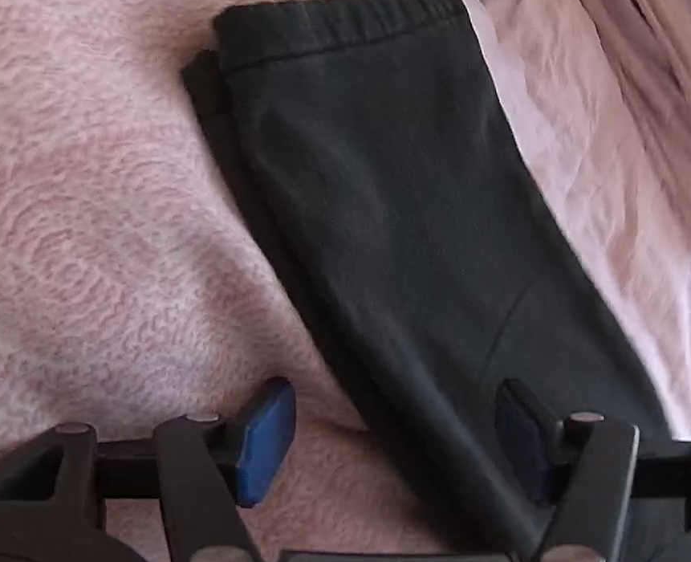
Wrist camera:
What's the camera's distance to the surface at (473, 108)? That's 23.1cm.
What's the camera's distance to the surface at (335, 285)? That's 15.1cm.
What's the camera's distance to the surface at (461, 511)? That's 15.9cm.
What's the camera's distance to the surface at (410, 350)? That's 16.4cm.
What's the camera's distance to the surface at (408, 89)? That's 20.5cm.
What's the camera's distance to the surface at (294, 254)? That's 15.1cm.
